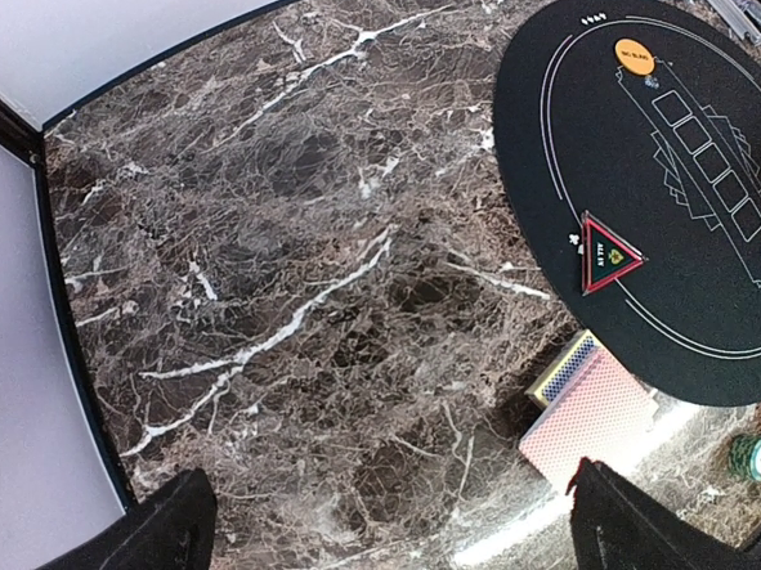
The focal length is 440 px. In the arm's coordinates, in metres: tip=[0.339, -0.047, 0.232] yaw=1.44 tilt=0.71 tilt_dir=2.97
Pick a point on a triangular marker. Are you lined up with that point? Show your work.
Triangular marker: at (609, 257)
Going straight down, the gripper lands at: (383, 426)
Offset right in the picture ≈ 0.190 m
Offset up in the picture ≈ 0.122 m
Picture right, in the arm's axes = (cos(yaw), sin(yaw)) = (cos(1.44), sin(1.44)) = (0.130, 0.991)
Picture up, in the arm's axes = (-sin(yaw), cos(yaw)) = (-0.991, 0.130)
Move = offset right × picture right + offset up × picture up = 0.190 × (0.130, 0.991) + 0.122 × (-0.991, 0.130) = (-0.096, 0.204) m
Target = tip + move = (0.339, -0.047) + (-0.096, 0.204) = (0.243, 0.157) m
Length of the move = √((-0.096)² + 0.204²) = 0.225 m
Lined up (within 0.02 m)? 0.225 ≥ 0.02, so no
